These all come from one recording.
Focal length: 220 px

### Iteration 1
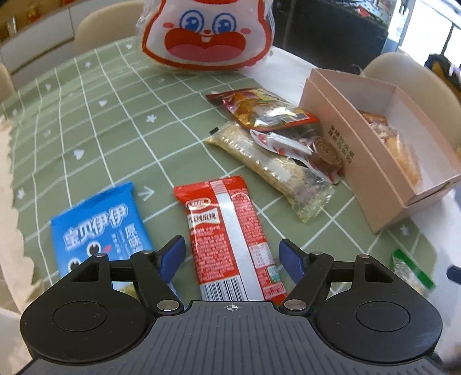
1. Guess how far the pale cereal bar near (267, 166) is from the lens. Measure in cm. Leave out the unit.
19.1
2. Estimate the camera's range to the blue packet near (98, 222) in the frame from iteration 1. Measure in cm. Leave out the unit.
15.2
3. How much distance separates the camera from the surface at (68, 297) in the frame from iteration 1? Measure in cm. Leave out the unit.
5.1

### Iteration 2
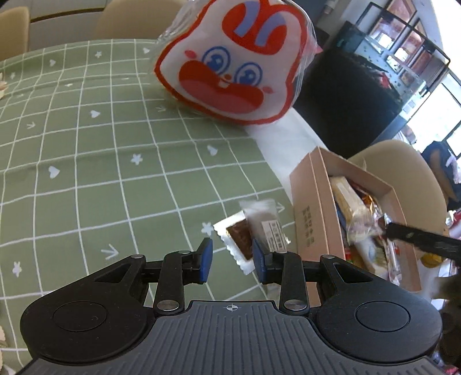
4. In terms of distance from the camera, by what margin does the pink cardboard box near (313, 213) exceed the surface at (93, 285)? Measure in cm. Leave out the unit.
17.5
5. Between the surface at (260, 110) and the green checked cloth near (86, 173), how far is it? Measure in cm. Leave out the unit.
24.8

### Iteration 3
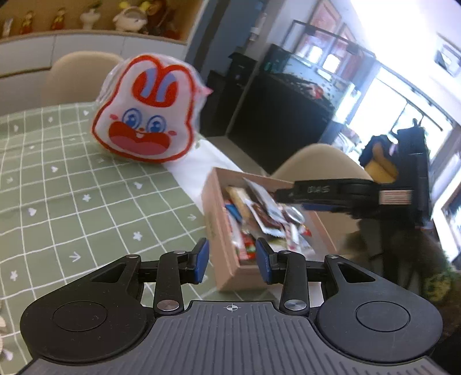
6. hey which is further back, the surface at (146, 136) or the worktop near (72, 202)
surface at (146, 136)
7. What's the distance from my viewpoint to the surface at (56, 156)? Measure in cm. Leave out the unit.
32.3
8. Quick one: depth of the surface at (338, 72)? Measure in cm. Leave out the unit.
314.9
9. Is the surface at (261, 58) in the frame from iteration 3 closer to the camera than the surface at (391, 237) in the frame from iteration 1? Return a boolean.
False
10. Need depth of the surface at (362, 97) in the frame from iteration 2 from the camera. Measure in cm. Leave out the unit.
155.8
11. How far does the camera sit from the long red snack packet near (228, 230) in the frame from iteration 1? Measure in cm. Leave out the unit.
16.5
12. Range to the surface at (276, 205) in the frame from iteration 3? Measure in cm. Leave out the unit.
36.7
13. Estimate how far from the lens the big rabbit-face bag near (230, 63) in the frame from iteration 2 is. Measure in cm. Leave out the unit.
24.7
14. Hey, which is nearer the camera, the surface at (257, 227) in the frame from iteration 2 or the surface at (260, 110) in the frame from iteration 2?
surface at (257, 227) in the frame from iteration 2
